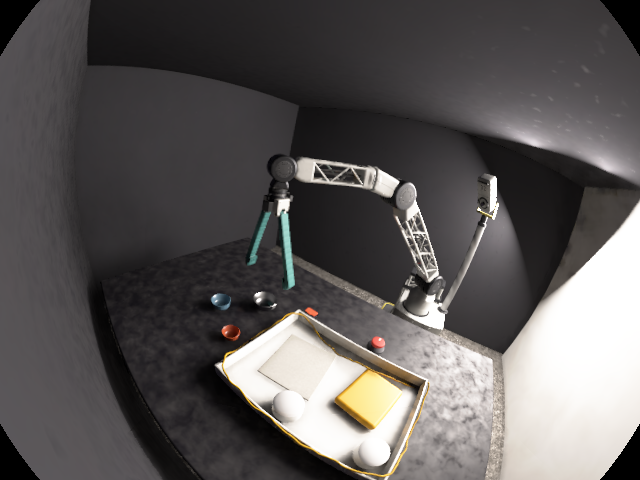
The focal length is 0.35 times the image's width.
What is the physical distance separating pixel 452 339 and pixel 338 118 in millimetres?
2709

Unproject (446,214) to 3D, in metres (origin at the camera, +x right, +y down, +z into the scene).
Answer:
(1.190, -0.240, 1.851)

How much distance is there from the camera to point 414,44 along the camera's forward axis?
580 millimetres

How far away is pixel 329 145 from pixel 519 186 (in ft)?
6.677

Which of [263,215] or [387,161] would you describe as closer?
[263,215]

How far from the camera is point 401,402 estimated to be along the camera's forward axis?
0.566 m

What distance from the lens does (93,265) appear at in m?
1.106

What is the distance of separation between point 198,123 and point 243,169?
720mm

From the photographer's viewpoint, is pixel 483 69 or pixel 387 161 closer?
pixel 483 69

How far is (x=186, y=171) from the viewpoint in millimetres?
1627

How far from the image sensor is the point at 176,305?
0.771 m

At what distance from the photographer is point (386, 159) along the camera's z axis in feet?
6.757

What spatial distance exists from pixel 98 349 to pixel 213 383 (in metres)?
0.521

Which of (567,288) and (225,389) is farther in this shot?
(567,288)

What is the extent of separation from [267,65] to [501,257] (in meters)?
2.488

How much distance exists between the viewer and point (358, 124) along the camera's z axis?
2.122 metres

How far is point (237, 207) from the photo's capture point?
2.283 m

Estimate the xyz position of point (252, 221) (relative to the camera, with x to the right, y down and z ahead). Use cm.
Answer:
(-80.2, -22.0, 255.3)

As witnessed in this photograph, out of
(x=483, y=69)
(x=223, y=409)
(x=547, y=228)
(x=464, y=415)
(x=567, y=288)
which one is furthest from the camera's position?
(x=547, y=228)

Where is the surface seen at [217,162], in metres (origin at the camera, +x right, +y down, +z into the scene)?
(-0.966, -0.731, 1.858)

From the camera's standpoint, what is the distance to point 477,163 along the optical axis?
61.92 inches

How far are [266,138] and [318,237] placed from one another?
52.29 inches

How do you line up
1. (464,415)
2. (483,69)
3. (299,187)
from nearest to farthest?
(464,415) < (483,69) < (299,187)
